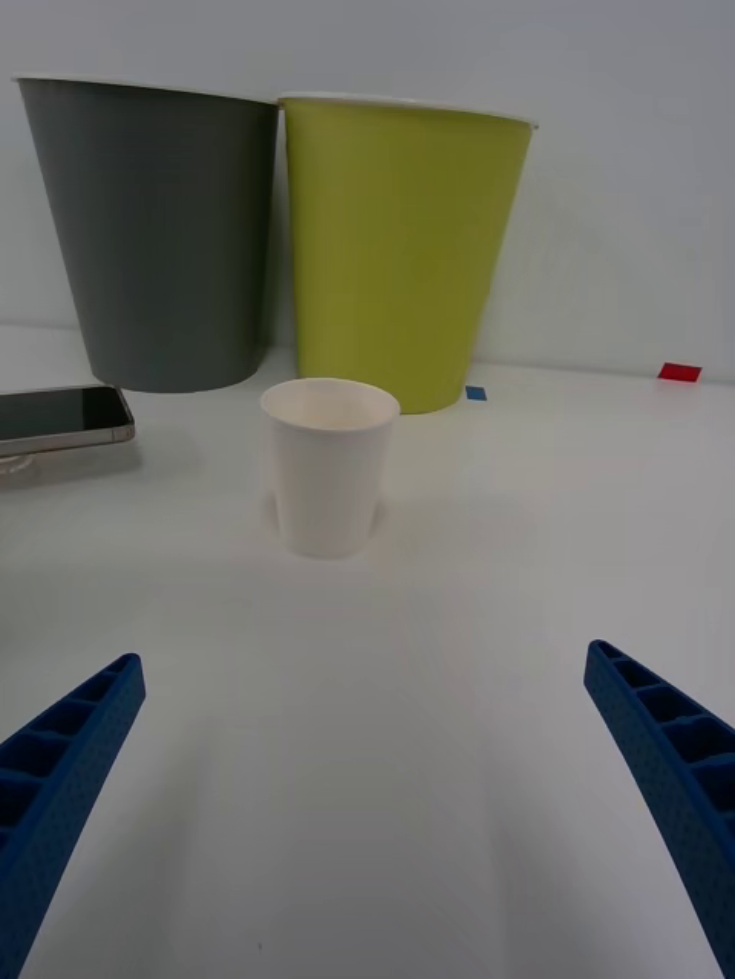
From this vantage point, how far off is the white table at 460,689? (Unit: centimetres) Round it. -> 26 centimetres.
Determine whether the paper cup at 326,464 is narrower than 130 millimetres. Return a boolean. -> True
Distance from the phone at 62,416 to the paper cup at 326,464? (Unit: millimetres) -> 196 millimetres.
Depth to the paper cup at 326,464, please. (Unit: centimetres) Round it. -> 29 centimetres.
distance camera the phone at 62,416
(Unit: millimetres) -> 377 millimetres.
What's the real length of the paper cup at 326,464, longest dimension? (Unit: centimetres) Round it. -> 10 centimetres.
